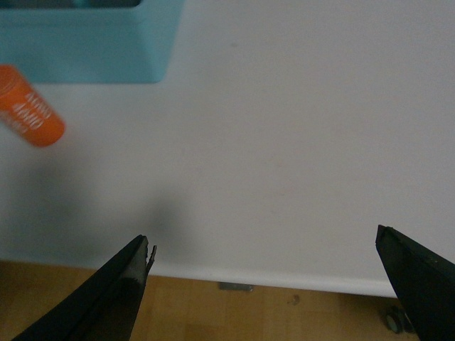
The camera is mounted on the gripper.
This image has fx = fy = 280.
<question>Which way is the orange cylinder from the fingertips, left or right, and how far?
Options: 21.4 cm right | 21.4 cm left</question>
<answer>21.4 cm left</answer>
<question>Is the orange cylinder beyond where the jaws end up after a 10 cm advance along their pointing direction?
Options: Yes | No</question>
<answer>Yes</answer>
